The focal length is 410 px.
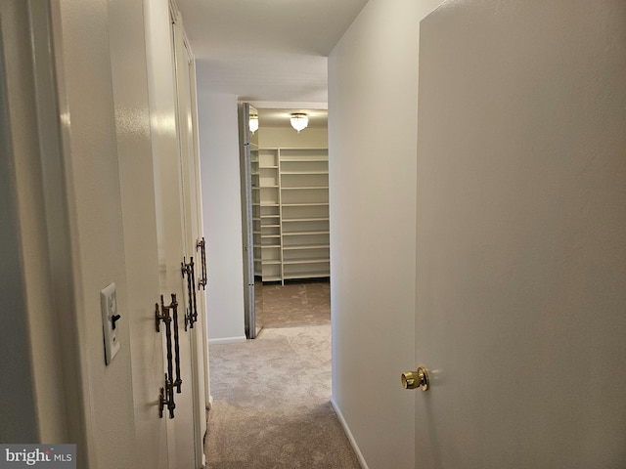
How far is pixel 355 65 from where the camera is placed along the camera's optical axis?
2.03m

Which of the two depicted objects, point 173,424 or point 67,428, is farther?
point 173,424

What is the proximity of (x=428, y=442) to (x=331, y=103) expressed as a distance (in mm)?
2039

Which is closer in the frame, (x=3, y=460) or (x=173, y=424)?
(x=3, y=460)

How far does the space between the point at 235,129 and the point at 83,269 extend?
136 inches

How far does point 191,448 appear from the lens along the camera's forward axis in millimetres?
1873

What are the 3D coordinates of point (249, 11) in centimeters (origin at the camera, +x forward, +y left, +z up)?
(191, 30, 105)

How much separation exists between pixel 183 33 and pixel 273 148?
4.24 m

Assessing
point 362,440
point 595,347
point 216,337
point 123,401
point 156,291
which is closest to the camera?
point 595,347

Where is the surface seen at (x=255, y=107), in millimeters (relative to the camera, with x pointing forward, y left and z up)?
(4051, 568, 1258)

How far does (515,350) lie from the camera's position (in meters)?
0.74

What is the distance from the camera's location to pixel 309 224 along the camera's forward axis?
21.5ft

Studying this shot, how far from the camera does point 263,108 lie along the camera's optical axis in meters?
4.23

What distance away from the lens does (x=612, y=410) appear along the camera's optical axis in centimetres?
55

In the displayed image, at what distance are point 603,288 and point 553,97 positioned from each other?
0.30 m

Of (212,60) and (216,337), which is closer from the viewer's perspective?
(212,60)

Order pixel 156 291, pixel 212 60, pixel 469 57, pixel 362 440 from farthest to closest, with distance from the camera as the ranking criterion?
pixel 212 60 → pixel 362 440 → pixel 156 291 → pixel 469 57

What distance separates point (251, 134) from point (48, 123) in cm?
364

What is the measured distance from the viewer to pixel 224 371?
337 centimetres

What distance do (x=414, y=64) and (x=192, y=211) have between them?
1.41 meters

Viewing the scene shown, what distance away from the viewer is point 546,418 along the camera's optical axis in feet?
2.21

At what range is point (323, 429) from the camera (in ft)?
8.25

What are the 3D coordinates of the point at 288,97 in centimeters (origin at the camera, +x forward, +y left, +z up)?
(384, 23, 129)
